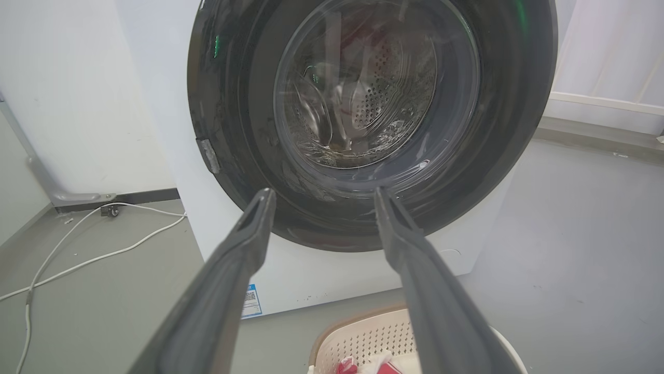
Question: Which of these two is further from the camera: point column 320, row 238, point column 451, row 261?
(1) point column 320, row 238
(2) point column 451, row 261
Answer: 2

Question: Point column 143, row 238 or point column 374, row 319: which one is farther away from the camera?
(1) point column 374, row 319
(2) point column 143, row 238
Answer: 2

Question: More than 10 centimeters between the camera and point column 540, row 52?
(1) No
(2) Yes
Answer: 2

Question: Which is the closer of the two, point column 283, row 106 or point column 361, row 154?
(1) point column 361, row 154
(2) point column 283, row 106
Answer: 2

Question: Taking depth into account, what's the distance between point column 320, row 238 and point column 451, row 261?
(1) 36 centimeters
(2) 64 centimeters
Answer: 1

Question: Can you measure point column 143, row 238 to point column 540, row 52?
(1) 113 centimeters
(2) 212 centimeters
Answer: 1

